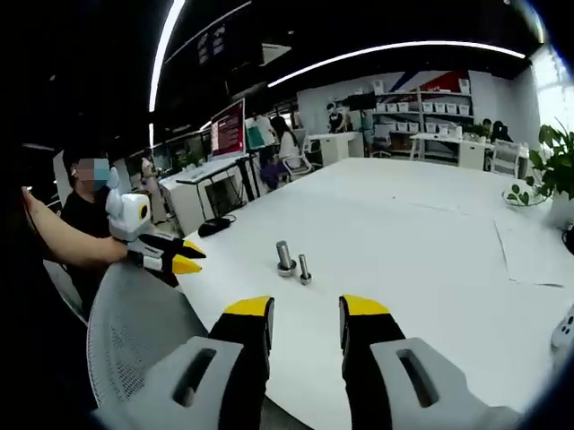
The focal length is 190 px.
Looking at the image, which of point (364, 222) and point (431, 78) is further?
point (431, 78)

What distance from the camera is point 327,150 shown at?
3950 millimetres

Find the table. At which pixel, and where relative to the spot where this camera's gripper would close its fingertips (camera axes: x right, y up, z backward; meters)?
(431, 233), offset (0.291, 0.010, -0.221)

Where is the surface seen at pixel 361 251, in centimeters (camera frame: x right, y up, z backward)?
(12.7, -7.6, -35.6)

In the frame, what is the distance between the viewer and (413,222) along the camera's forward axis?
15.87 inches

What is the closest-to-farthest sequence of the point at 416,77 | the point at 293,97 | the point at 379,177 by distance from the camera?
the point at 379,177 < the point at 416,77 < the point at 293,97

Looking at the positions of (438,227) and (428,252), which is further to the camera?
(438,227)

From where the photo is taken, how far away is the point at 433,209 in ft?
1.430

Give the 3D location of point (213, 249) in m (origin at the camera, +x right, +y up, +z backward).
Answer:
(-0.225, -0.096, -0.457)

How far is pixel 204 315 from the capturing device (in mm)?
261

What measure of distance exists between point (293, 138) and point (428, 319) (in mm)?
2493

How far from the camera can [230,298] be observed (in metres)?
0.295

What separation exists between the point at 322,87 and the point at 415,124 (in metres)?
3.289

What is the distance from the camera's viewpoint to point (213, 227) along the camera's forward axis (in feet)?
1.793

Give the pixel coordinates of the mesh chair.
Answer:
(134, 331)

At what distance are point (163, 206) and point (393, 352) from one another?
371.2cm

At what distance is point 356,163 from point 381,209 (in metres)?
0.622

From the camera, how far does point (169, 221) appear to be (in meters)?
2.833

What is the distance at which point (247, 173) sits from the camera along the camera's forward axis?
36.03 inches
